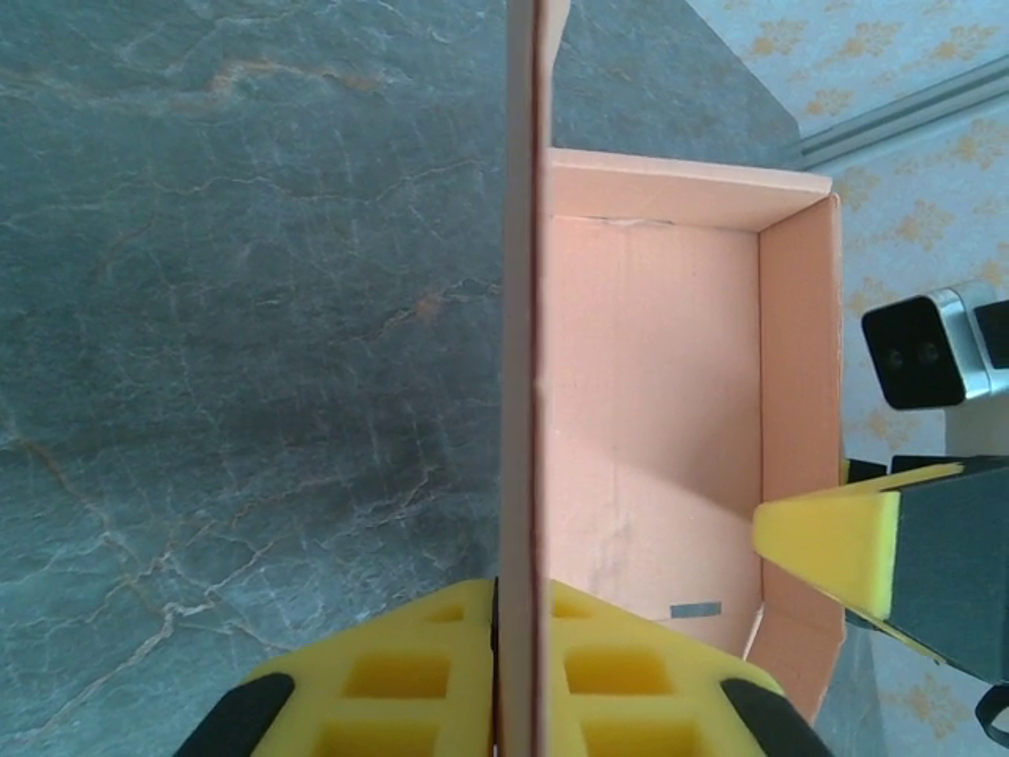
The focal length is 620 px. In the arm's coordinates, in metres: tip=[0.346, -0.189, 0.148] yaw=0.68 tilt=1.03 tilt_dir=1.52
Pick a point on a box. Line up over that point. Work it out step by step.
Box: pixel (670, 401)
Going straight down, the gripper lands at: (173, 574)
Error right in the image ≈ 0.123 m
Error up in the image ≈ 0.055 m
Image right, in the arm's axes = (cos(yaw), sin(yaw)) = (cos(0.68), sin(0.68)) = (0.778, 0.629)
Image up, in the arm's axes = (-sin(yaw), cos(yaw)) = (-0.629, 0.778)
Move = error right * image right + error up * image up = 0.123 * (0.778, 0.629) + 0.055 * (-0.629, 0.778) = (0.061, 0.120) m
Target = tip + move = (0.346, -0.189) + (0.061, 0.120) = (0.407, -0.069) m
Distance to move = sqrt(0.061^2 + 0.120^2) = 0.135 m
Already lined up (within 0.02 m)? 0.135 >= 0.02, so no
